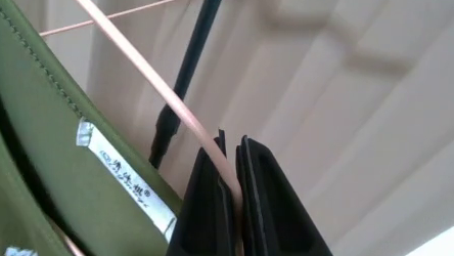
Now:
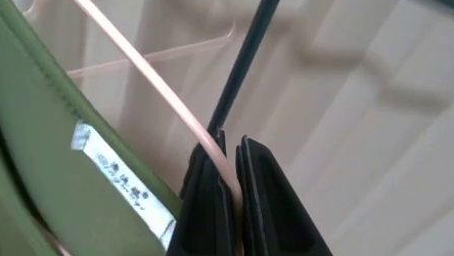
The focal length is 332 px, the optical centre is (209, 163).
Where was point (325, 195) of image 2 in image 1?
[297, 163]
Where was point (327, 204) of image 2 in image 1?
[299, 172]
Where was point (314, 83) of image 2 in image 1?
[282, 49]
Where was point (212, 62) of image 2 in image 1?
[177, 29]
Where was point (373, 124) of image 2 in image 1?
[341, 89]
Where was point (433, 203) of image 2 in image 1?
[399, 166]
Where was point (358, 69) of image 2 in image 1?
[323, 33]
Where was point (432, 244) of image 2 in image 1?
[399, 207]
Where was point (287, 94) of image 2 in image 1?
[256, 61]
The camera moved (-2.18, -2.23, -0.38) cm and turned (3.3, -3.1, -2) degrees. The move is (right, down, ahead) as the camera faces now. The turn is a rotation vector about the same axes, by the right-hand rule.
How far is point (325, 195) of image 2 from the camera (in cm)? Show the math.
In image 1: (297, 163)
Lens distortion: small
With the camera's turn undone = (297, 163) rotated by (-3.3, 3.1, 2) degrees = (316, 186)
Disparity in x = 316 - 325 = -9 px, too small to triangulate
Estimated depth: about 75.7 cm
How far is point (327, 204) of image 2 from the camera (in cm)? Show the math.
In image 1: (299, 172)
Lens distortion: small
With the camera's turn undone = (299, 172) rotated by (-3.3, 3.1, 2) degrees = (318, 195)
Disparity in x = 318 - 327 = -9 px, too small to triangulate
Estimated depth: about 77.3 cm
